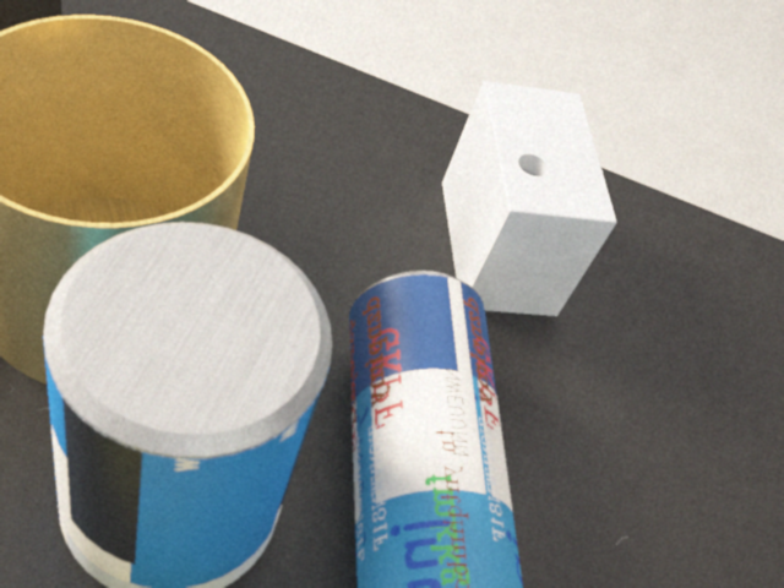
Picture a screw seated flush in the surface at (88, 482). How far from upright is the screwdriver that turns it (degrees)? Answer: About 90°
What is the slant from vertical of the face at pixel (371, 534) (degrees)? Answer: About 23°
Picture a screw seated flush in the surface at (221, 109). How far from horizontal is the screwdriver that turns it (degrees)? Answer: About 1°
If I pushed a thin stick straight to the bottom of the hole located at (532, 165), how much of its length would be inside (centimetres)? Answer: About 0.9 centimetres
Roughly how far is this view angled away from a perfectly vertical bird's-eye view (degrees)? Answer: About 40°
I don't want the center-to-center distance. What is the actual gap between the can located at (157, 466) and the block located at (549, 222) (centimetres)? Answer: About 11.4 centimetres
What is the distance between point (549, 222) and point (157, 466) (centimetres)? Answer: About 19.7 centimetres
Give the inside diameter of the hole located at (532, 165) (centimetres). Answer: About 1.3 centimetres
